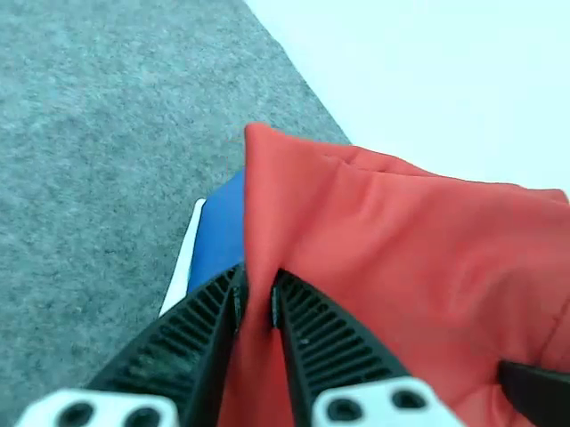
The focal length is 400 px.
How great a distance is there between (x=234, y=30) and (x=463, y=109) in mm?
234

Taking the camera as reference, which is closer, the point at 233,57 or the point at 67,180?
the point at 67,180

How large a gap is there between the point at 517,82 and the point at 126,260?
0.329m

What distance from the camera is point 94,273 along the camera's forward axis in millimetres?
245

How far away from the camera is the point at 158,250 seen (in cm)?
27.0

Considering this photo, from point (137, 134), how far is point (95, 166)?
0.141 feet

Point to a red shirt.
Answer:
(383, 258)

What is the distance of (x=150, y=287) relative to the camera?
0.838ft

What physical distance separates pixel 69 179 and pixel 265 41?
258 mm

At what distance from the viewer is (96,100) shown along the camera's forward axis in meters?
0.307

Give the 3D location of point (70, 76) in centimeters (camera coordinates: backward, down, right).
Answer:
(-30.5, -9.8, -15.2)

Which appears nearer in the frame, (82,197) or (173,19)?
(82,197)

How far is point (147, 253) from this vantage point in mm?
266

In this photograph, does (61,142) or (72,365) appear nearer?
(72,365)

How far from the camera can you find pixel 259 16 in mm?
437

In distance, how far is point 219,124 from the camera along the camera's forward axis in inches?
13.77

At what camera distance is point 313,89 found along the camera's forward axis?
0.425m

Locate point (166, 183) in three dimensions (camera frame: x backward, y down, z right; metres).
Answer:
(-0.301, -0.018, -0.080)
